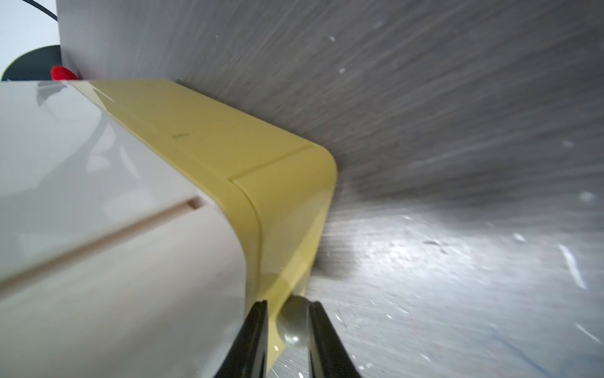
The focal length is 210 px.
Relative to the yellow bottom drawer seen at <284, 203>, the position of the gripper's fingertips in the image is lower.
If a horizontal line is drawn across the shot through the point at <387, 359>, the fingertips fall above it.
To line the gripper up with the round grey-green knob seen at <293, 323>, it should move 0.0 cm left and 3.3 cm down.
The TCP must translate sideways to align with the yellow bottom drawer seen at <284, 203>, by 0.4 cm left.
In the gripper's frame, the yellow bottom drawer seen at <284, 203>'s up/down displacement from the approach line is 4.3 cm up.
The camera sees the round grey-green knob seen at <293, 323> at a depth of 12.4 cm.
